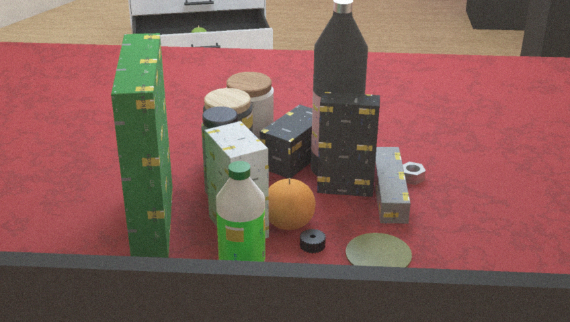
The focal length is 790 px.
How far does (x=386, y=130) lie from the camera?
152.6 centimetres

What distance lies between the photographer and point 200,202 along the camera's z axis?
4.300 feet

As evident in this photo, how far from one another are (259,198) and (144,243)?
19.3 cm

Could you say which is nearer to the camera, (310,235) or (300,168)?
(310,235)

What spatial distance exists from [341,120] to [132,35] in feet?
1.148

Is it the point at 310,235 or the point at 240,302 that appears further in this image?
the point at 310,235

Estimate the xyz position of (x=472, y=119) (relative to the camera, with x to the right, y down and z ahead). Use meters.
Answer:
(0.373, -0.083, 1.568)

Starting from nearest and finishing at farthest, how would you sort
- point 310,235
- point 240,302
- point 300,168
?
1. point 240,302
2. point 310,235
3. point 300,168

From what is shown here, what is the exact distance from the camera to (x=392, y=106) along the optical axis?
1610 millimetres

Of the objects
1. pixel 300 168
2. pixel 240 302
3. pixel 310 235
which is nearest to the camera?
pixel 240 302

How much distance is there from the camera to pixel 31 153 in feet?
4.740

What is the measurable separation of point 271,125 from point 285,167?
0.079 meters

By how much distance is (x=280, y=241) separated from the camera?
122.3cm

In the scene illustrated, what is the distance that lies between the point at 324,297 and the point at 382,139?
822 millimetres

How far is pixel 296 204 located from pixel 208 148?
160 mm

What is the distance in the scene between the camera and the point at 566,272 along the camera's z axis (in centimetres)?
116.1

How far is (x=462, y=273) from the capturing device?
2.300ft

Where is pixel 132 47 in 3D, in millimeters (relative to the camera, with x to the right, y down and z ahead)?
(-223, -167, 1156)

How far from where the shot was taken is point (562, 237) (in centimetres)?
123.6

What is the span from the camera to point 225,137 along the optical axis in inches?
46.10

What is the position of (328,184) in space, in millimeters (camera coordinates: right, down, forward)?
(73, 40, 1326)

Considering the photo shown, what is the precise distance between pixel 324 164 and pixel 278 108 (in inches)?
12.85

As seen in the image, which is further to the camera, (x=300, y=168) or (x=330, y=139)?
(x=300, y=168)
